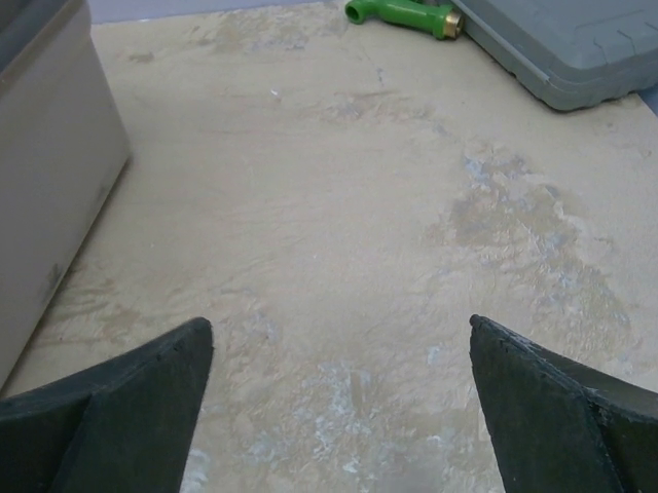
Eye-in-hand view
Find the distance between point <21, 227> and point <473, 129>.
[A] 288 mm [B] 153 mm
A

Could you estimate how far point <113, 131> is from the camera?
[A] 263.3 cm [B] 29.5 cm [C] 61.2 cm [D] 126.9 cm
B

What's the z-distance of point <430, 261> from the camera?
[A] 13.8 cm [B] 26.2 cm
B

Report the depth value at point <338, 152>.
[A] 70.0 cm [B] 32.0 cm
B

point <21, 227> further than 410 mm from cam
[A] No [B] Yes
A

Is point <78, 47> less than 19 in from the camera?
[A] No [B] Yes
B

